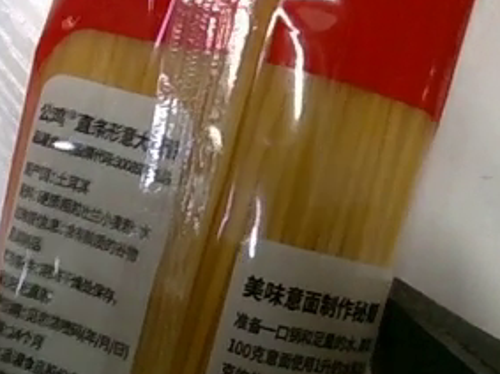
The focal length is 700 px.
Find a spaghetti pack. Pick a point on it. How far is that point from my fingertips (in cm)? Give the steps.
Where the fingertips would meet: at (170, 290), depth ≈ 14.9 cm
Spaghetti pack: at (250, 43), depth ≈ 11.4 cm
Forward = object depth - fingertip depth = 11.4 - 14.9 = -3.5 cm
Right of the fingertips ≈ 1.4 cm
Down from the fingertips ≈ -4.5 cm
Distance = sqrt(forward^2 + right^2 + down^2) = sqrt((-3.5)^2 + 1.4^2 + (-4.5)^2) = 5.9 cm
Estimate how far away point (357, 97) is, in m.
0.115
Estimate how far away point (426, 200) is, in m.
0.137
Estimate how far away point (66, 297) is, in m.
0.118
